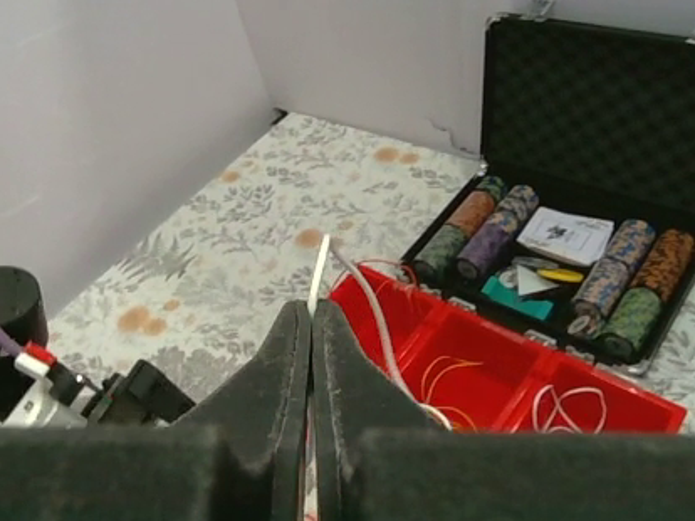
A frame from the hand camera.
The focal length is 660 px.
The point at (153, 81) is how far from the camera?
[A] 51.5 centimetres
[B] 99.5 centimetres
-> B
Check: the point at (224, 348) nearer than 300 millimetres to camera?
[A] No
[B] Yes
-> A
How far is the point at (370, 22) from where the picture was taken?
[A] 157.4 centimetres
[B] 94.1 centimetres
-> B
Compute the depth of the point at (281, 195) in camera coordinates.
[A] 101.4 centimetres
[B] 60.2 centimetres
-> A
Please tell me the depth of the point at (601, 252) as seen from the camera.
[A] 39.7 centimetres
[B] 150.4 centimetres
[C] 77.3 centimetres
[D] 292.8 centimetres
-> C
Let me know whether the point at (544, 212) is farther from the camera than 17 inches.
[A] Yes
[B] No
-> A
